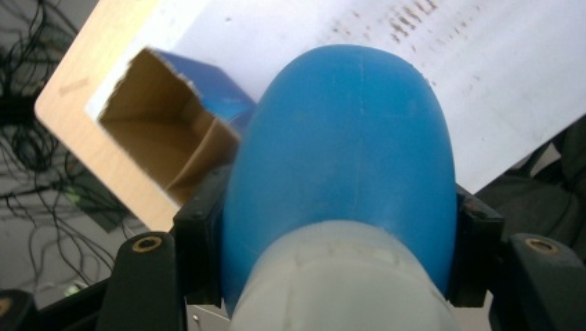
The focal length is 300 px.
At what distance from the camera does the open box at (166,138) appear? 381 mm.
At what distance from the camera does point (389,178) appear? 68 mm.
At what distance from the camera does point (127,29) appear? 462 mm.
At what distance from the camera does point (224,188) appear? 89 mm.
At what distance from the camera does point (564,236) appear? 488 mm.
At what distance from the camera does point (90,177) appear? 1270 mm.
